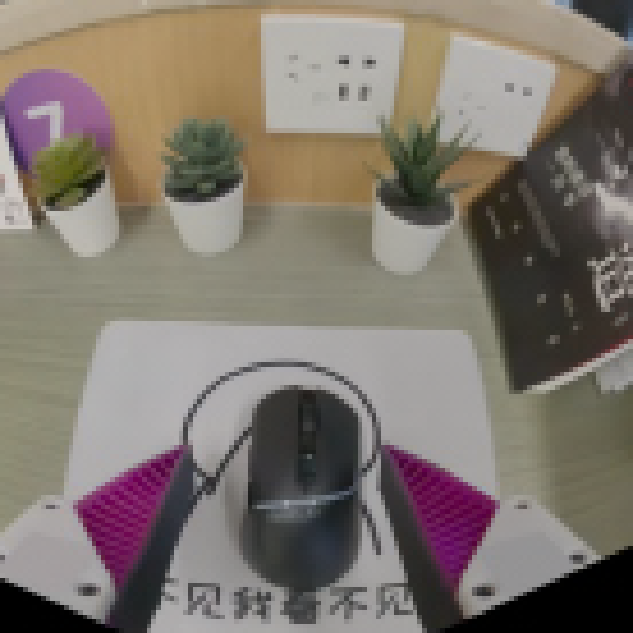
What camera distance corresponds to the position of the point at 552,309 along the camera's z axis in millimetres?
231

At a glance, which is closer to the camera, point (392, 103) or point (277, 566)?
point (277, 566)

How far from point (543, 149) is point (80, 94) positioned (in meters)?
0.348

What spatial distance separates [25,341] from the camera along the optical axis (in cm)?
23.8

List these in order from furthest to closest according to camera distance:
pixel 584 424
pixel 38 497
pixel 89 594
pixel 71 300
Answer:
pixel 71 300 → pixel 584 424 → pixel 38 497 → pixel 89 594

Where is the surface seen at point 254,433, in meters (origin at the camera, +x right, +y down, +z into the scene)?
(-0.030, 0.059, 0.196)

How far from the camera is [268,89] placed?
0.229 metres

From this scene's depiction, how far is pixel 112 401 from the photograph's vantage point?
0.222m

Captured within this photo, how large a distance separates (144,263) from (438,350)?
0.221 m

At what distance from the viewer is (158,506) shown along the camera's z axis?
0.104 m

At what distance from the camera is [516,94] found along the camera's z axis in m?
0.225

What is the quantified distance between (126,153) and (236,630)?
331mm

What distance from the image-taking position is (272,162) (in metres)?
0.287

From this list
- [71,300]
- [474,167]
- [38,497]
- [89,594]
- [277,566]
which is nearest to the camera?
[89,594]

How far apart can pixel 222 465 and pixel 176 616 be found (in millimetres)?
96

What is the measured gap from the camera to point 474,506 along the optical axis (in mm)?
104

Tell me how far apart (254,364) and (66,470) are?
13.8cm

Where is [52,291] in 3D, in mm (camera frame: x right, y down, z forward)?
(-203, -18, 262)

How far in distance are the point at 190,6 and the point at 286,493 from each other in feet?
0.890

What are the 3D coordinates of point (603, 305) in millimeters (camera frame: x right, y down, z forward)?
(175, -4, 196)

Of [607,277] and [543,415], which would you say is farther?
[543,415]

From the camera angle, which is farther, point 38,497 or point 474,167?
point 474,167

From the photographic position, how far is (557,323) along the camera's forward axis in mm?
226
